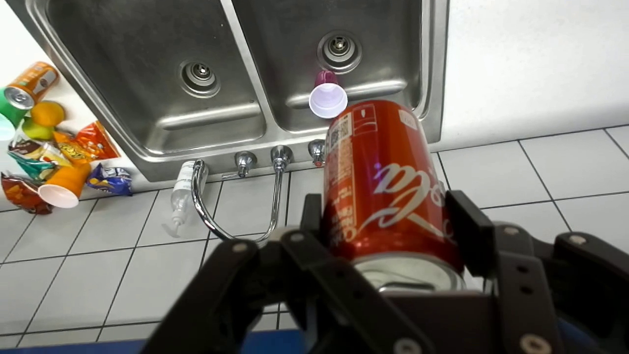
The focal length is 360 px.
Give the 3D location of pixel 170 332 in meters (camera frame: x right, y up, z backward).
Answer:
(-0.034, -0.036, -0.083)

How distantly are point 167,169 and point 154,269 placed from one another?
28.3 centimetres

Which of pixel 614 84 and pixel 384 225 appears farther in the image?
pixel 614 84

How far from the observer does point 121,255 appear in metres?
0.924

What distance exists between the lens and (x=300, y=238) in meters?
0.121

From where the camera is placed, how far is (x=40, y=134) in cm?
87.2

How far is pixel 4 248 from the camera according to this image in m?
1.032

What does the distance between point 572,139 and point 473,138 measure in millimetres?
238

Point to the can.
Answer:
[381,157]

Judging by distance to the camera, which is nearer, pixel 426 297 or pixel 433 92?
pixel 426 297

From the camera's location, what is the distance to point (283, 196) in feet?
3.155

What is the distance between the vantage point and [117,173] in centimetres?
101.2

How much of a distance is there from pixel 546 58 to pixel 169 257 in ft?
3.165

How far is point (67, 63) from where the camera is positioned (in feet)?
2.620

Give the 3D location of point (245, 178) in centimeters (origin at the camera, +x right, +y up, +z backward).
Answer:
(-20.6, -0.4, -103.7)

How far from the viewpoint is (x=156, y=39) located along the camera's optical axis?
2.872 feet

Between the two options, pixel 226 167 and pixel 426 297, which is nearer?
pixel 426 297

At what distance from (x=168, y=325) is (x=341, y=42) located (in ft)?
2.829
